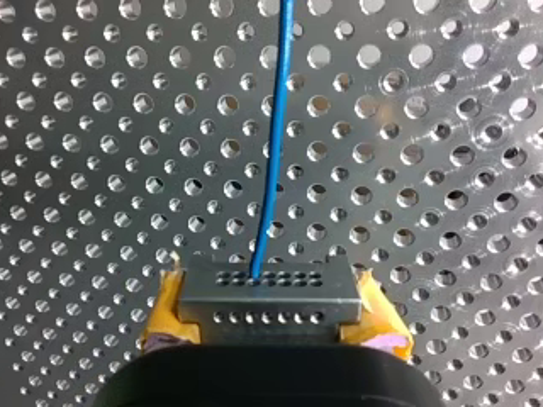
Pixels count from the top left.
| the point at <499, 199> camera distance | 23 cm |
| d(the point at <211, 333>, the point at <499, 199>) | 16 cm |
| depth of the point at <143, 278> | 28 cm |
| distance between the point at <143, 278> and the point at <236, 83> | 12 cm |
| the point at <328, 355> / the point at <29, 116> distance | 22 cm |
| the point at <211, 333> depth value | 12 cm |
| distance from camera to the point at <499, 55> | 20 cm |
